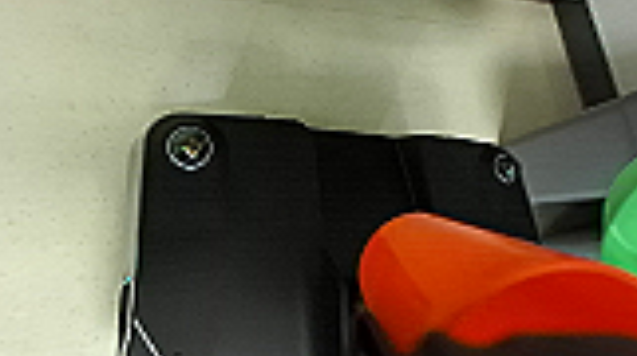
* **range to the surface at x=302, y=195:** 48.4 centimeters
* **farther object (the surface at x=504, y=342 | the surface at x=496, y=187):** The surface at x=496, y=187
* **the surface at x=294, y=37 observed depth:** 89.6 centimeters
* **the surface at x=49, y=168 camera depth:** 64.9 centimeters
* **Euclidean distance the surface at x=504, y=342 to the surface at x=294, y=37:** 88.3 centimeters
* **the surface at x=449, y=270-the surface at x=183, y=96 closer to camera:** The surface at x=449, y=270
